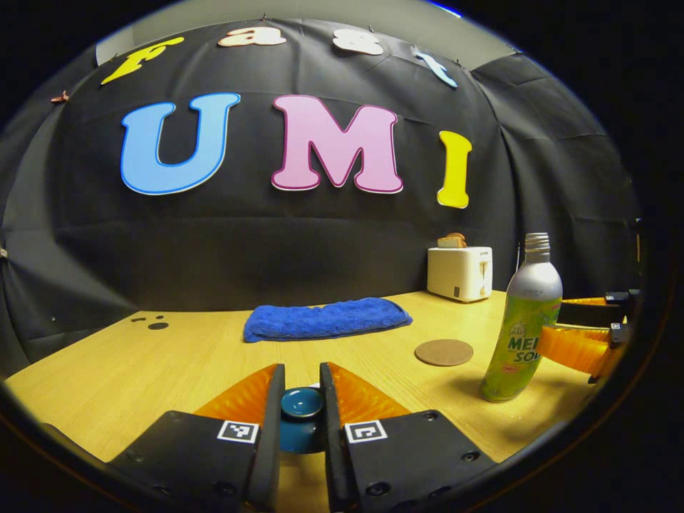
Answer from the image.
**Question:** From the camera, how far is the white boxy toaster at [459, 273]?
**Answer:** I'd say 59 cm.

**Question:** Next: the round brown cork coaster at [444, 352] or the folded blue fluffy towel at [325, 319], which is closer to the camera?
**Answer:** Closer: the round brown cork coaster

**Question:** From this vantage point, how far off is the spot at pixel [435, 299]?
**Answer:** That's 66 cm.

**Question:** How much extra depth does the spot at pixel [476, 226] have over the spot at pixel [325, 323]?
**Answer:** 31 cm more distance.

